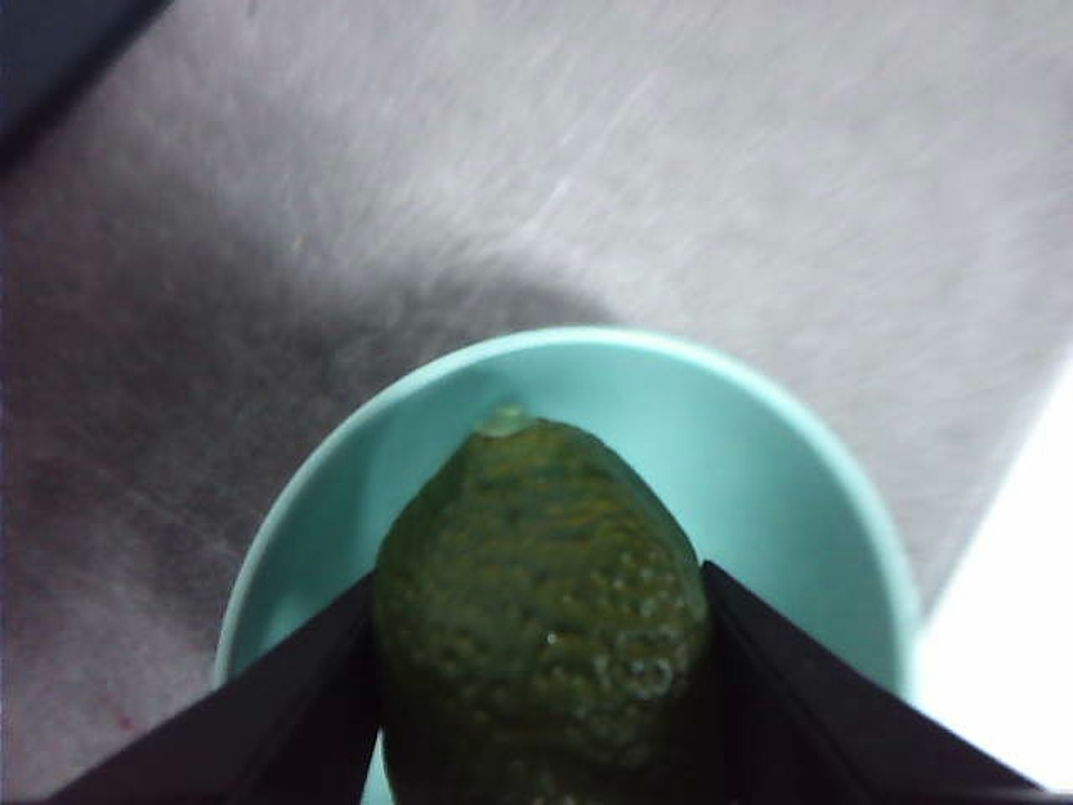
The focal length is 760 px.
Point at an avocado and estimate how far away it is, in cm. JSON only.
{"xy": [542, 624], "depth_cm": 8.3}
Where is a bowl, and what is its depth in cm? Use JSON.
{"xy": [773, 502], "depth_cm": 16.0}
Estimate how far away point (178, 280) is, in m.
0.173
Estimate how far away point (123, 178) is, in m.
0.172
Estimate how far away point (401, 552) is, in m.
0.097
